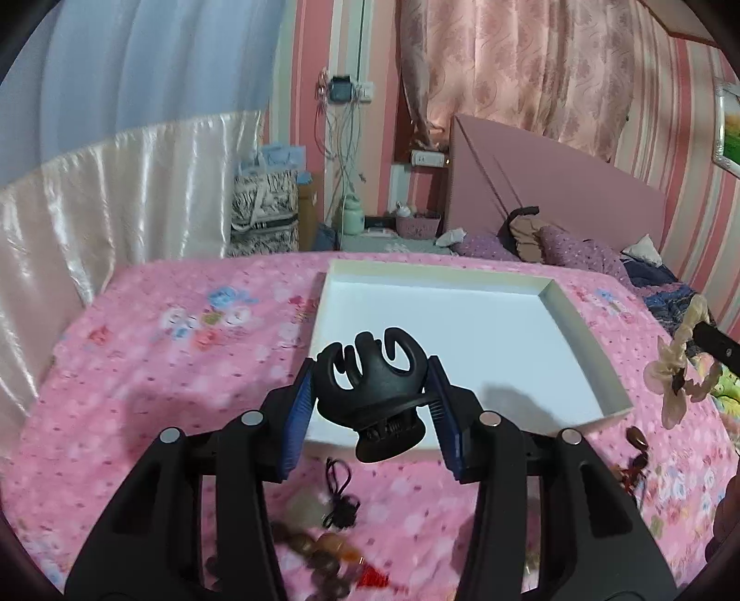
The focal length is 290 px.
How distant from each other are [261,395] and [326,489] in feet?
0.329

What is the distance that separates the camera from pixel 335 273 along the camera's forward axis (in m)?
0.360

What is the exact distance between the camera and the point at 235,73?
0.461 meters

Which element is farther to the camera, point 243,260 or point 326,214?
point 326,214

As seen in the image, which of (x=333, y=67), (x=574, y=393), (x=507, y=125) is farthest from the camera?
(x=507, y=125)

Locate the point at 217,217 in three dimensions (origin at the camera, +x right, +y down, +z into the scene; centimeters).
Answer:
(-36.7, -18.5, 60.7)

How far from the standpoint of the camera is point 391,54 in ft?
2.762

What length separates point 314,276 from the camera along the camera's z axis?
1.243 ft

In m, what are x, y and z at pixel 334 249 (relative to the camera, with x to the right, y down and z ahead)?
(-0.140, -0.181, 1.139)

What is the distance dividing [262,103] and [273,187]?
50.6cm

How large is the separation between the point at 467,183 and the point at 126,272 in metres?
1.172

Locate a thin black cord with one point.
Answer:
(340, 490)

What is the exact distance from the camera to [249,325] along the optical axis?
0.292 metres

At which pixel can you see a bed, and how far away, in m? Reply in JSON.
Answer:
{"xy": [153, 379], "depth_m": 0.210}

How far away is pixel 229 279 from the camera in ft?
1.129

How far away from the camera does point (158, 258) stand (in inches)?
19.60

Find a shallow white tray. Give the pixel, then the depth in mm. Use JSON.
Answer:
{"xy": [588, 342], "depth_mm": 278}

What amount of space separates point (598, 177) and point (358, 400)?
5.813 ft

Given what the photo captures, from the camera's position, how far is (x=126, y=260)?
37.8cm

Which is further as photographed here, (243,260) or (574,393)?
(243,260)
